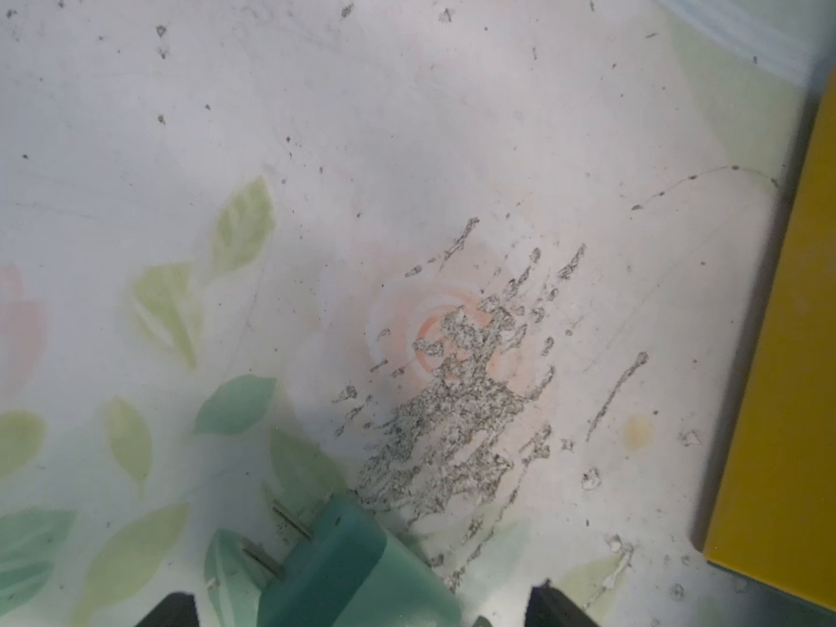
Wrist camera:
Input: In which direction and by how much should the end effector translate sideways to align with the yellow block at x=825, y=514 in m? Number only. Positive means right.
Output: 0.147
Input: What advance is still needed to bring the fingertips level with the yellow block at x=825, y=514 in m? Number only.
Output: 0.029
